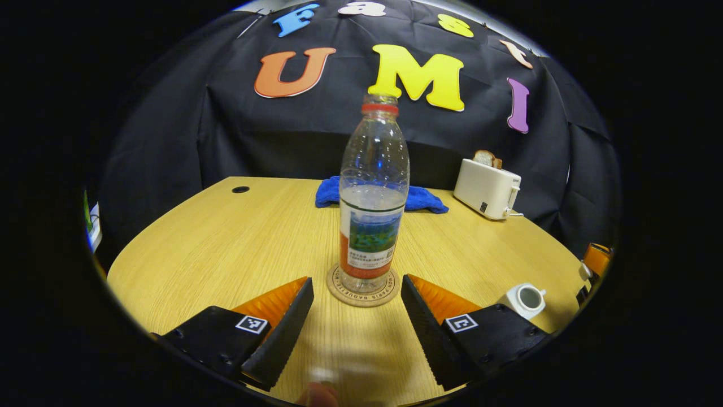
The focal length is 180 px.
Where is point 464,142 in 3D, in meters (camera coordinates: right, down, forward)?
(0.338, -0.234, 0.483)

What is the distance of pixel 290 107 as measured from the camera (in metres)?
0.480

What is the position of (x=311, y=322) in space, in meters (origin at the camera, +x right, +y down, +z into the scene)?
(-0.046, 0.124, 0.129)

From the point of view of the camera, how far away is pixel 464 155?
0.504 meters

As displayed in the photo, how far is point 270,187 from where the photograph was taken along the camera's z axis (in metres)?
0.459

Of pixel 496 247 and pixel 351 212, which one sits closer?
pixel 351 212

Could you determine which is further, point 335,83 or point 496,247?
point 335,83

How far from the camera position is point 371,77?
42.8 cm

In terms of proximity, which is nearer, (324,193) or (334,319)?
(334,319)

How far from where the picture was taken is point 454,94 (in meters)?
0.411

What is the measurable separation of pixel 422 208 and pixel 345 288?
30.6 cm

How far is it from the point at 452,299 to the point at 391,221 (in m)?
0.082

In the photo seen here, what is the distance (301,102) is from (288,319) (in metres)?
0.626

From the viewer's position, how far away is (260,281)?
0.165 metres

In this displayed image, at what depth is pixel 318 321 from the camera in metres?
0.130

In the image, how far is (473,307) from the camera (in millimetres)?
81

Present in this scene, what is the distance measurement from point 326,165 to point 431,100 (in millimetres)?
421
